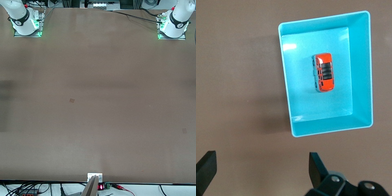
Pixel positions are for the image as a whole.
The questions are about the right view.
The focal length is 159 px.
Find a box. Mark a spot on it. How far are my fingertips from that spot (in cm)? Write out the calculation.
Where the fingertips would meet: pixel (264, 156), depth ≈ 16.4 cm
Box: pixel (326, 126), depth ≈ 50.6 cm
Forward = object depth - fingertip depth = 50.6 - 16.4 = 34.2 cm
Right of the fingertips ≈ 17.8 cm
Down from the fingertips ≈ 2.9 cm
Straight-line distance = √(forward² + right² + down²) = √(34.2² + 17.8² + 2.9²) = 38.7 cm
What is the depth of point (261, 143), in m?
0.58
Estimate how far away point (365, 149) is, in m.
0.58
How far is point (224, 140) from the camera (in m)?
0.57
